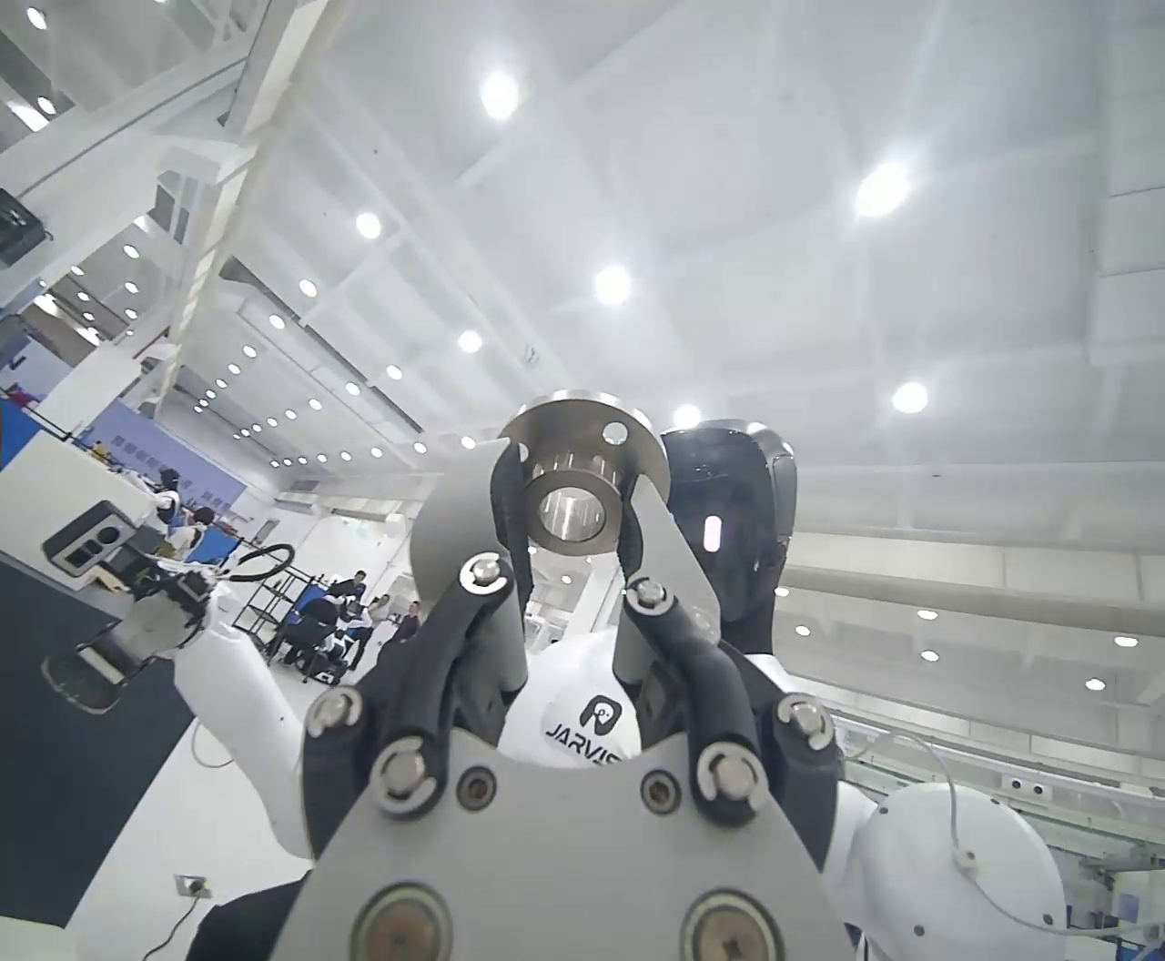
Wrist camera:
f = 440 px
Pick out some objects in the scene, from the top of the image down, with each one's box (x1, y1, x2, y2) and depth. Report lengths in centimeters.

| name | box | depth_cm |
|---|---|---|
| ceiling light | [480, 71, 521, 120] | 299.6 |
| ceiling light | [855, 163, 909, 217] | 252.7 |
| ceiling light | [356, 212, 382, 239] | 433.3 |
| ceiling light | [593, 265, 632, 307] | 379.3 |
| ceiling light | [892, 381, 928, 414] | 340.9 |

